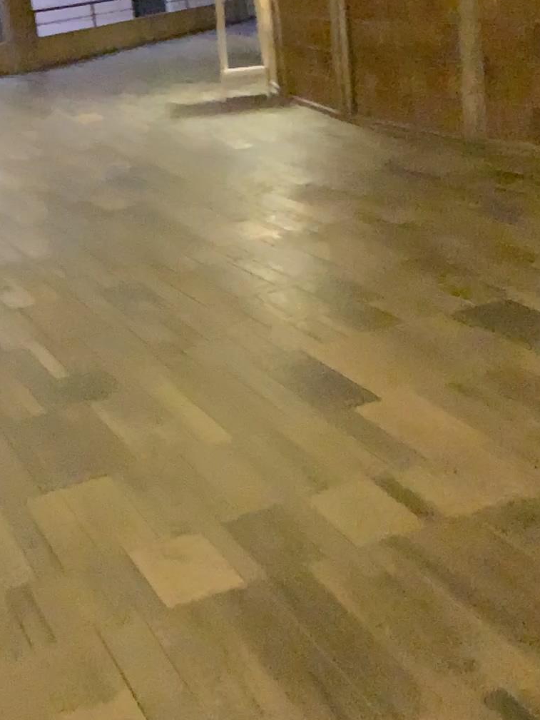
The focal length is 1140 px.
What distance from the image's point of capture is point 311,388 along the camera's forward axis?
3.81 metres

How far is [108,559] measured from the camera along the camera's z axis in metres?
2.87

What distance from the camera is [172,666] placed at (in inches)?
95.5

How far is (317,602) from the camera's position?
261 cm

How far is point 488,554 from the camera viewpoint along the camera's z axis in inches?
108

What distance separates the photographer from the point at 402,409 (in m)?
3.59

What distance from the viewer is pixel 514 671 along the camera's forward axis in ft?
7.59

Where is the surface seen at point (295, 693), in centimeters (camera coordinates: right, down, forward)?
(5, 66, 231)

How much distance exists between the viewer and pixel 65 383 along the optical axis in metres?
4.07

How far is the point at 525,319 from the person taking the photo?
4.31 meters
